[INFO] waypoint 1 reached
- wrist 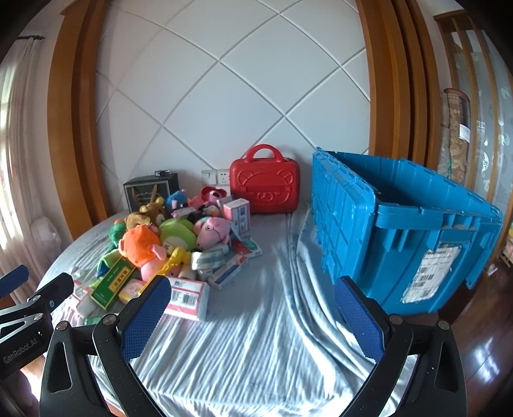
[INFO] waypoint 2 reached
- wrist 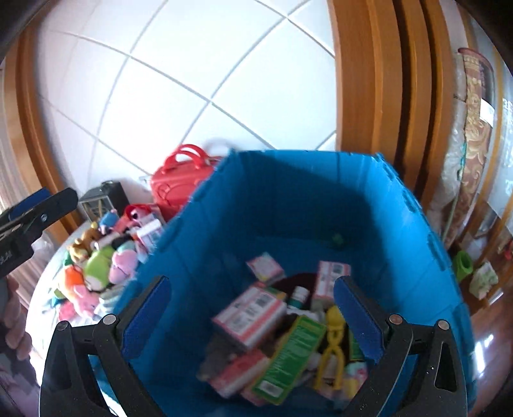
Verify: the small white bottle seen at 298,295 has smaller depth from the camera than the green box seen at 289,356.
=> no
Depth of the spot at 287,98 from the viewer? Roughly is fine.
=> 53 centimeters
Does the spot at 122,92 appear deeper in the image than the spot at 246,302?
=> yes
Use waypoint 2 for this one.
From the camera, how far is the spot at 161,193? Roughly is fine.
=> 66 centimeters
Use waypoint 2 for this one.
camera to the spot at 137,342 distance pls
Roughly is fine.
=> 6 centimeters
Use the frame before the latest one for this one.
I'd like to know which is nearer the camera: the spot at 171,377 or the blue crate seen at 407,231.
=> the blue crate seen at 407,231
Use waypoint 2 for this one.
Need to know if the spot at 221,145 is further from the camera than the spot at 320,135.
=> yes
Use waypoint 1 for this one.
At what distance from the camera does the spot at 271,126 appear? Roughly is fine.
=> 85 centimeters
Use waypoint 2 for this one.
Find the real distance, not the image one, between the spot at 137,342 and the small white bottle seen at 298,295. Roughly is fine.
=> 38 centimeters
